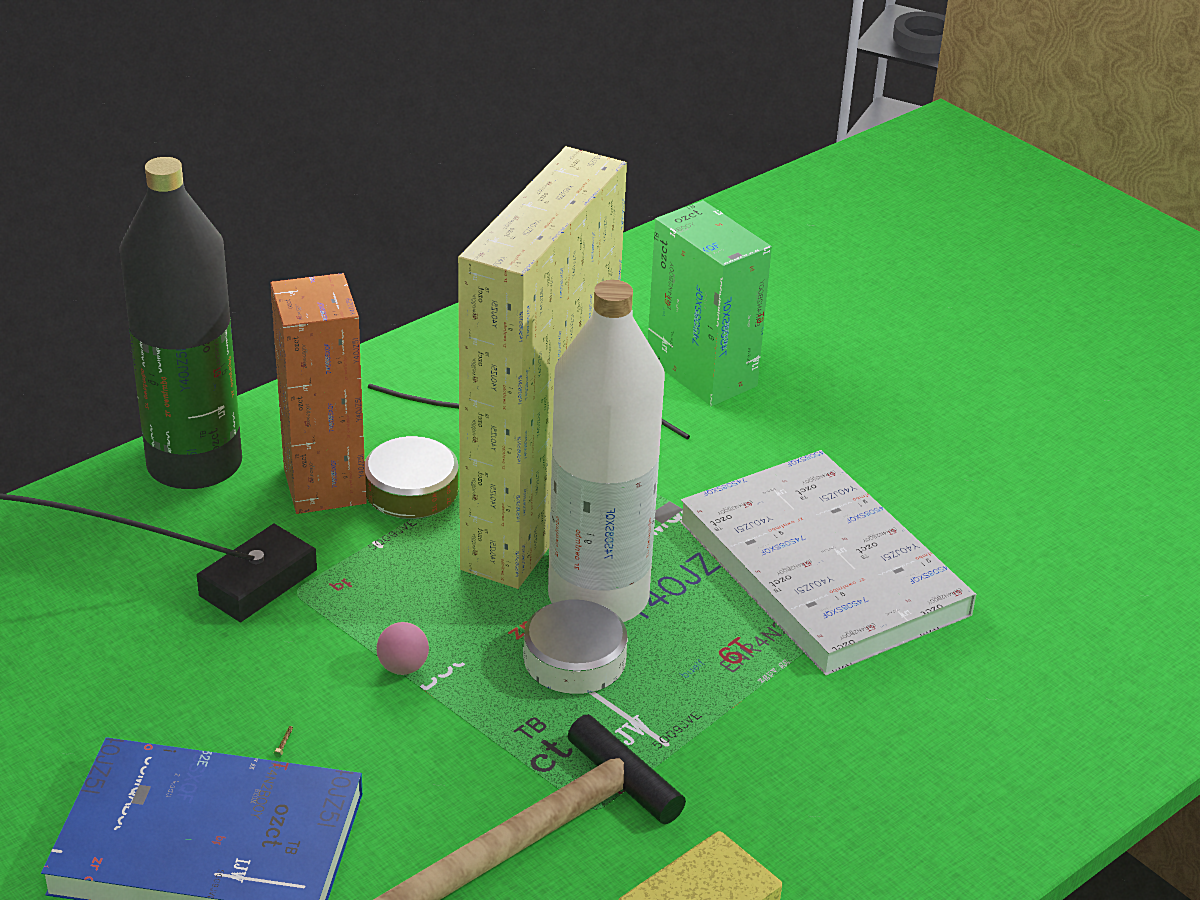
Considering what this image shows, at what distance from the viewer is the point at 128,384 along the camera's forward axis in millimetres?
3547

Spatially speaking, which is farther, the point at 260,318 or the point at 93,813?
the point at 260,318

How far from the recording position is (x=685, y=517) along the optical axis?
1851mm

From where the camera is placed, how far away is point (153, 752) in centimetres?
157.9

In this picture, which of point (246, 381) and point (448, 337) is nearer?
point (448, 337)

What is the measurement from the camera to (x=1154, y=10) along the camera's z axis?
2.231 metres

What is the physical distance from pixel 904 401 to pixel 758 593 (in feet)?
1.125

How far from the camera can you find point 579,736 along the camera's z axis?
5.297 feet

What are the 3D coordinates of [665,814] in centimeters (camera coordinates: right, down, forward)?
(5.0, 27.7, 156.3)

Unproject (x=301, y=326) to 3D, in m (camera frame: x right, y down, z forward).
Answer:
(-0.251, -0.104, 1.729)

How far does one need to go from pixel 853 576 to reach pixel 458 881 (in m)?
0.468

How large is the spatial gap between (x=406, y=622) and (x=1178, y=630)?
0.662 metres

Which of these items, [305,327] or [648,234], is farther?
[648,234]

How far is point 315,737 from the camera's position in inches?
64.25

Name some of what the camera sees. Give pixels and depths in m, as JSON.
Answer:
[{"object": "book", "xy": [202, 827], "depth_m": 1.521}, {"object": "box", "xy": [708, 301], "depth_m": 1.941}]

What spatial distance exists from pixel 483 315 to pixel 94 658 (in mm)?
433

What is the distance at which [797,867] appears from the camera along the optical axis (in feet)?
5.067

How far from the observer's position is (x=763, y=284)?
195.3cm
